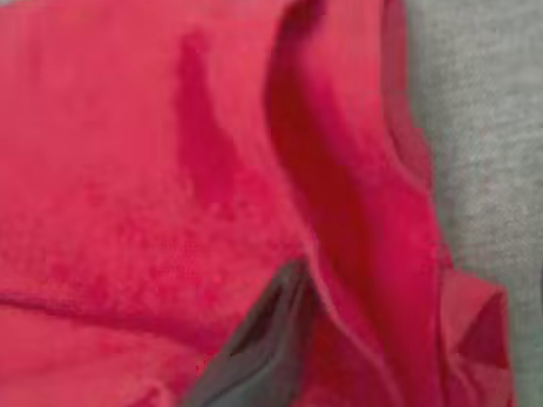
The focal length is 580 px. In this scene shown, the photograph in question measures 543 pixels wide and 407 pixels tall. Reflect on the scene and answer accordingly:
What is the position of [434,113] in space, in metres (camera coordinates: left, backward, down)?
(-0.030, -0.106, -0.017)

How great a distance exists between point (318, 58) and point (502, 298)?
5.4 centimetres

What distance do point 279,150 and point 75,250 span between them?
53 mm

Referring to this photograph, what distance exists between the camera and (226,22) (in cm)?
10.8

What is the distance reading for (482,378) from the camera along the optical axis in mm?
96

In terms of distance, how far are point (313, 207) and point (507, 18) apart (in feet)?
0.163

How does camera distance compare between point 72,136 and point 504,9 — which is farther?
point 72,136

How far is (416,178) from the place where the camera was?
0.331 ft

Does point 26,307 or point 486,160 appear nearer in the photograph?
point 486,160

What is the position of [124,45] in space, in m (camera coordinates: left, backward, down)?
(0.026, -0.117, -0.029)

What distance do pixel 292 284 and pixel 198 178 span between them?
0.029 m

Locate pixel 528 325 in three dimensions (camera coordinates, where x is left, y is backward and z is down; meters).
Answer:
(-0.047, -0.098, 0.023)

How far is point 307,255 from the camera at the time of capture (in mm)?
103

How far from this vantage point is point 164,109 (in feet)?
0.373

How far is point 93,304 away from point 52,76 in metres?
0.046

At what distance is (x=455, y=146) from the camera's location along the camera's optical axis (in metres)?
0.104

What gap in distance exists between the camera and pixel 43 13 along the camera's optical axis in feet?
0.411

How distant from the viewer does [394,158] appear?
0.327 feet

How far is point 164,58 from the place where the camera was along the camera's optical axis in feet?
0.368

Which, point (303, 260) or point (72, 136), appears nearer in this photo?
point (303, 260)

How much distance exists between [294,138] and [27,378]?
3.13 inches
